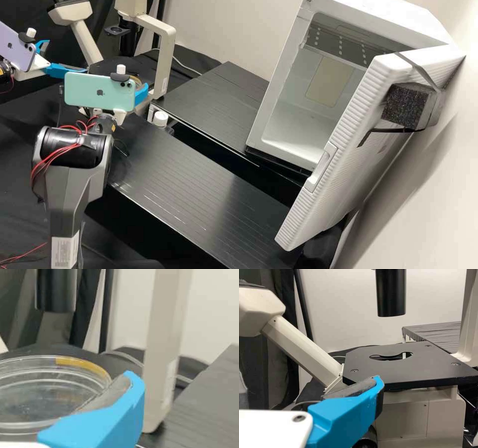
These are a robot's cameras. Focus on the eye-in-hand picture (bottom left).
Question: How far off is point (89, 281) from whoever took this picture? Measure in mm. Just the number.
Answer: 1314

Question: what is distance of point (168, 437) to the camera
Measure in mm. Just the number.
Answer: 319

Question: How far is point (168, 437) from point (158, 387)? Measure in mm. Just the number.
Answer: 67

